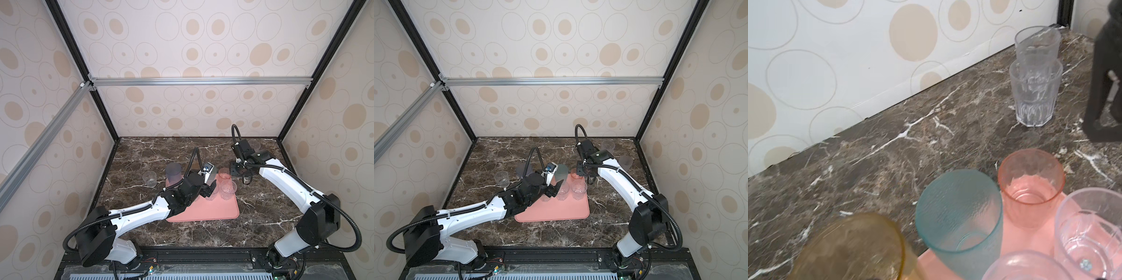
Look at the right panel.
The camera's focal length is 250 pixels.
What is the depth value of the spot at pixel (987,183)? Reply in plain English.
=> Roughly 22.8 cm from the viewpoint.
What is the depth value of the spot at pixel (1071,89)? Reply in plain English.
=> Roughly 45.2 cm from the viewpoint.
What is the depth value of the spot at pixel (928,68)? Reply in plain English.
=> Roughly 59.6 cm from the viewpoint.
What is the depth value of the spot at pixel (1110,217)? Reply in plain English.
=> Roughly 22.3 cm from the viewpoint.
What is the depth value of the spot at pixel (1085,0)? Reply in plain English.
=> Roughly 60.1 cm from the viewpoint.
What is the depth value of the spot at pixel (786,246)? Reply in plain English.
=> Roughly 39.3 cm from the viewpoint.
